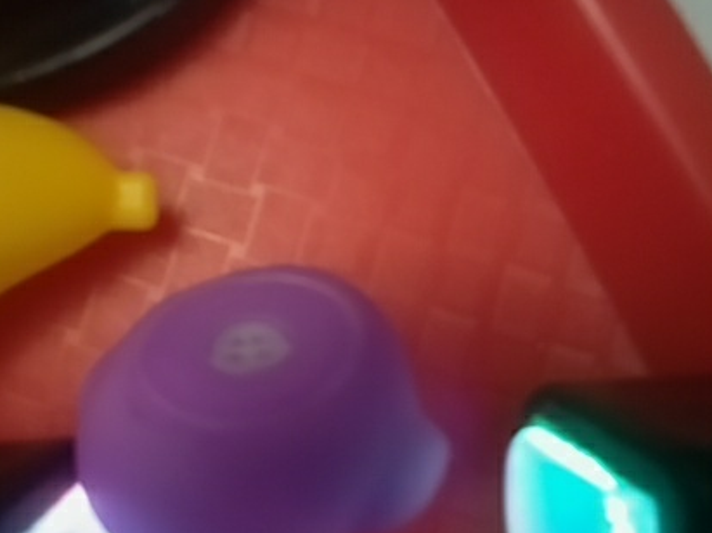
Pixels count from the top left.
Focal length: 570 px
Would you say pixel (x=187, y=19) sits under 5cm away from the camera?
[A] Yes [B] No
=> [B] No
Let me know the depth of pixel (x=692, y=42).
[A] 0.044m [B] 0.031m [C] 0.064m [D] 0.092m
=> [C] 0.064m
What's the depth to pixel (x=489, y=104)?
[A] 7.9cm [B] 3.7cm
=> [A] 7.9cm
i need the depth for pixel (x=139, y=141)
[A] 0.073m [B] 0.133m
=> [A] 0.073m
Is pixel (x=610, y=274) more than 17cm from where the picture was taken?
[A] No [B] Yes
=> [A] No
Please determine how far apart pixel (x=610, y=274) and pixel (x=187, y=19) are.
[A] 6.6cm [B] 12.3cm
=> [A] 6.6cm
